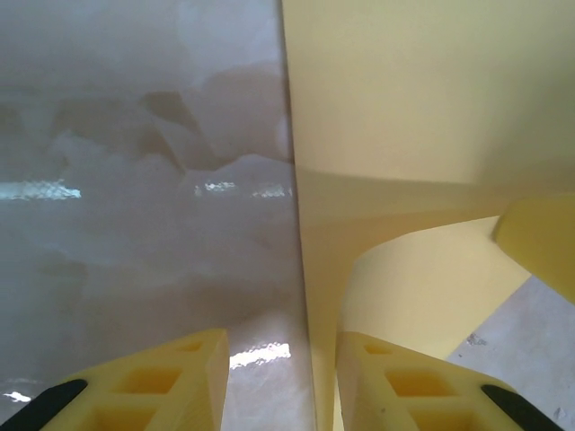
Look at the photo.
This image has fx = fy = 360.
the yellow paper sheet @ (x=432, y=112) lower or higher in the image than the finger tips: higher
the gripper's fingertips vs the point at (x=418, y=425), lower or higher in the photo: higher
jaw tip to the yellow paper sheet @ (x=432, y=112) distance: 9 cm
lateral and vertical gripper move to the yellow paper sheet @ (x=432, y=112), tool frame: 5 cm right and 5 cm up
